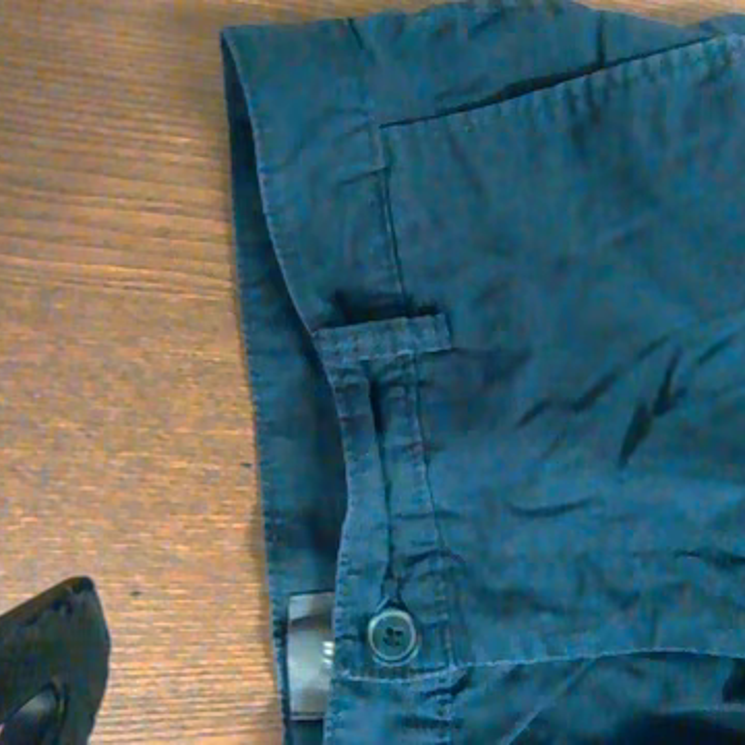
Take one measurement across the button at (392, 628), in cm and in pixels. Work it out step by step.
True size: about 1.7 cm
Endpoints: (392, 609), (392, 663)
Size in pixels = 663 - 609 = 54 px
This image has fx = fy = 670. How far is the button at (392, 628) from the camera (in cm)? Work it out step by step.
Distance from the camera = focal length * true size / size in pixels = 670 * 1.7 / 54 = 21.1 cm
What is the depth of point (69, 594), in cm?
8.7
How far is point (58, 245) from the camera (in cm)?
21.7
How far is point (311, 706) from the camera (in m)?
0.216
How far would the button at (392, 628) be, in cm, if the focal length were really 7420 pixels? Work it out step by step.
Distance from the camera = focal length * true size / size in pixels = 7420 * 1.7 / 54 = 233.6 cm
